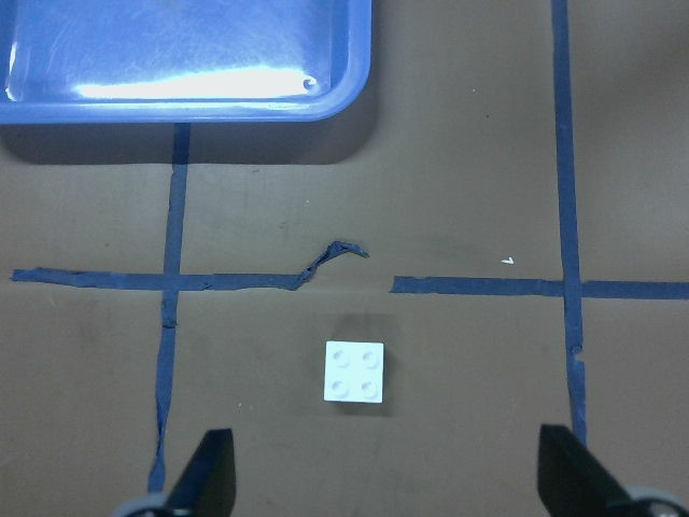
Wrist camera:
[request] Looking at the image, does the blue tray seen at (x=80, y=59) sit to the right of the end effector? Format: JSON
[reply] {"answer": false}
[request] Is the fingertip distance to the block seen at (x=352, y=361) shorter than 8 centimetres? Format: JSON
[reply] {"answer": false}
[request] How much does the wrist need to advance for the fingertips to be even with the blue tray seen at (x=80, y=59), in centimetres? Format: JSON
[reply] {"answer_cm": 19}
